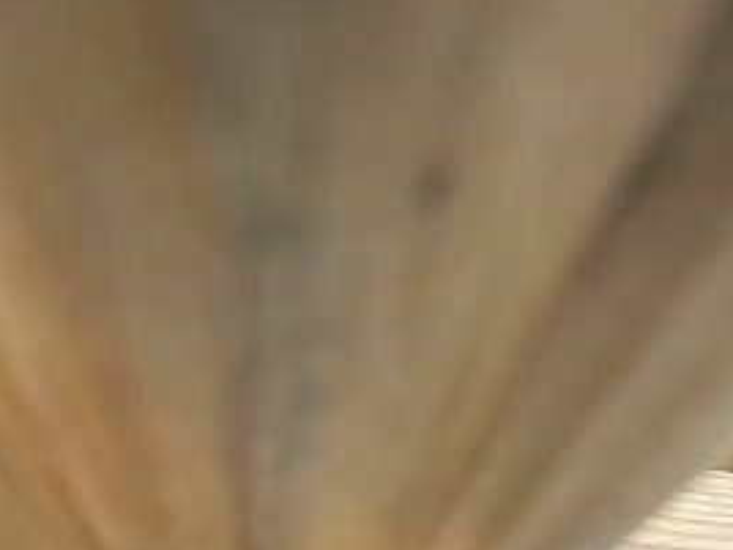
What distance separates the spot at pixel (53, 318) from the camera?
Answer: Maybe 1.6 in.
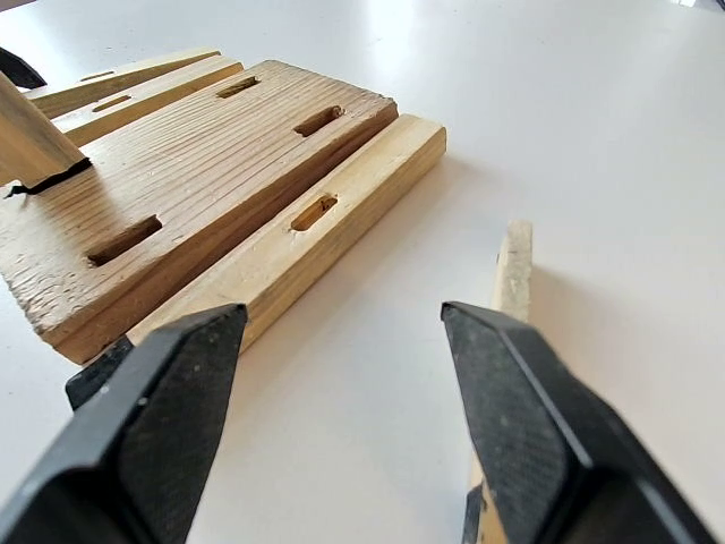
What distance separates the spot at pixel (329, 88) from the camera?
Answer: Maybe 8.8 in.
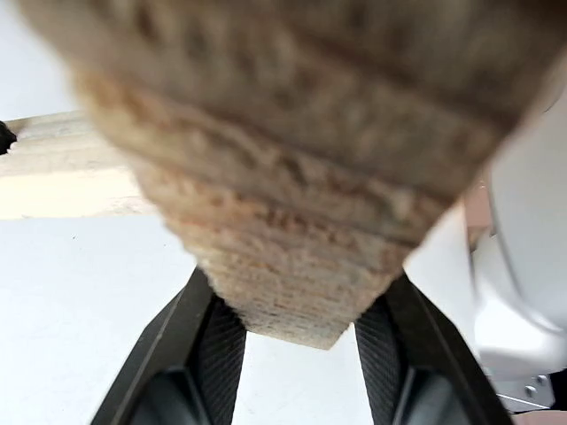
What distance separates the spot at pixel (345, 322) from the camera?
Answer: Maybe 2.7 in.
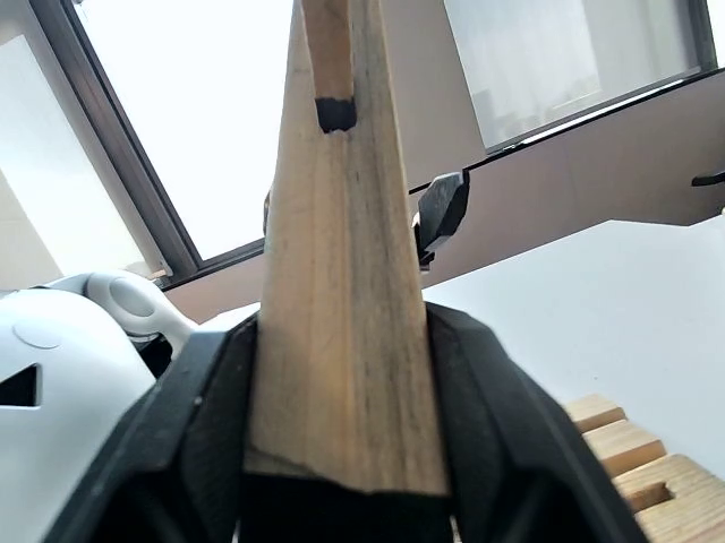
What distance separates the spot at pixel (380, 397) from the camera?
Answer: Maybe 3.0 in.
